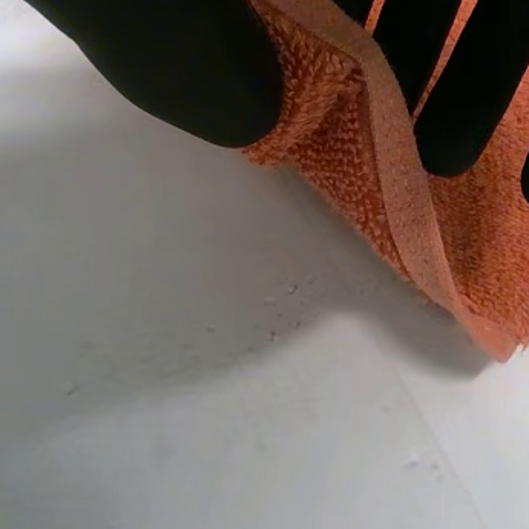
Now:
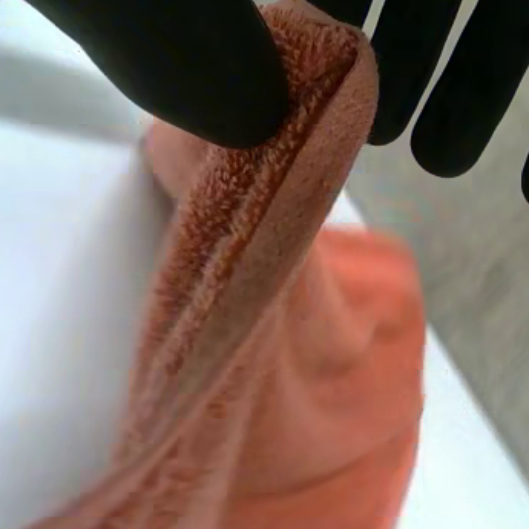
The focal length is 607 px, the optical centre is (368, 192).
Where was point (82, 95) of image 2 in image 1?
out of view
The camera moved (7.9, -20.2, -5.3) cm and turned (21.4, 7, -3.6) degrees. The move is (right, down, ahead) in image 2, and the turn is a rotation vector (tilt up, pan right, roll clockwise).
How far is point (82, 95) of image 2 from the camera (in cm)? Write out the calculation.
Match in image 1: out of view, so can't triangulate
Estimated depth ~ 53.2 cm
